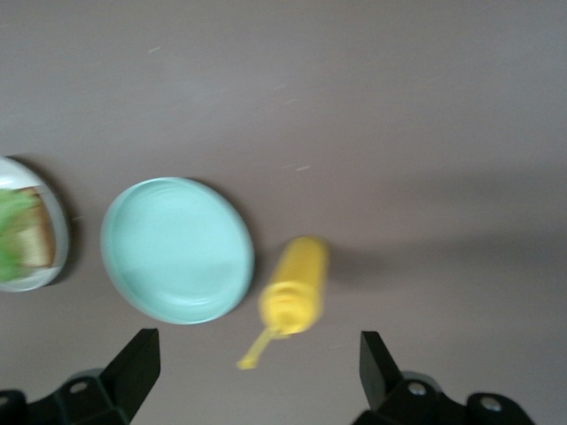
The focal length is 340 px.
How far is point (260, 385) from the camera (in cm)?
49.3
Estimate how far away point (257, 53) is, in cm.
38.0
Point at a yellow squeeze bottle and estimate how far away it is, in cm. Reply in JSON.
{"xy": [290, 303], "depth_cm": 28.4}
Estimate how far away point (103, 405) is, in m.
0.098
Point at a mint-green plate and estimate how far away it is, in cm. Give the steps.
Pixel: (178, 250)
Opposite edges: (102, 250), (252, 250)
Span in the image = 252 − 102 = 150 px
Actual span ≈ 20.3 cm
Distance from the camera = focal length × actual span ÷ span in the image = 340 × 20.3 ÷ 150 = 46.0 cm
